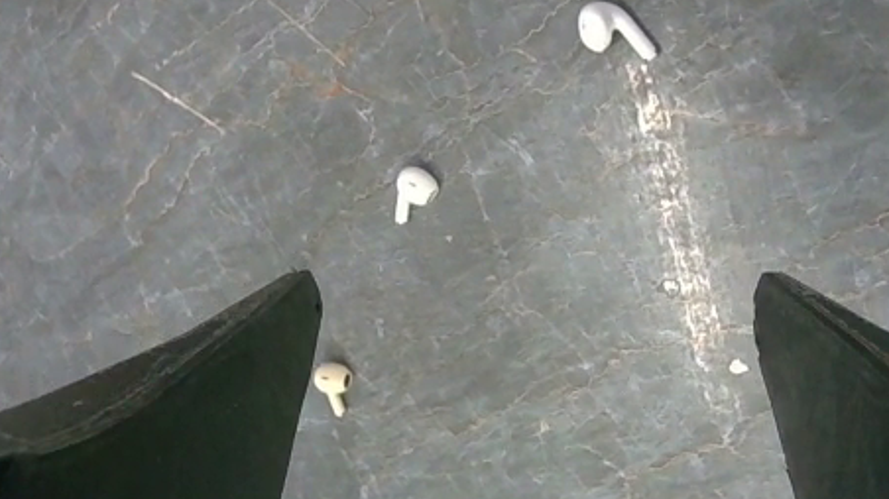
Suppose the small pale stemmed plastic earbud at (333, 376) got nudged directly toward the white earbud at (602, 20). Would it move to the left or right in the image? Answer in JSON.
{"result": "right"}
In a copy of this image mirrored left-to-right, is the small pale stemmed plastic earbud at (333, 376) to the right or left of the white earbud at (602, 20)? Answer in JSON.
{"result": "right"}
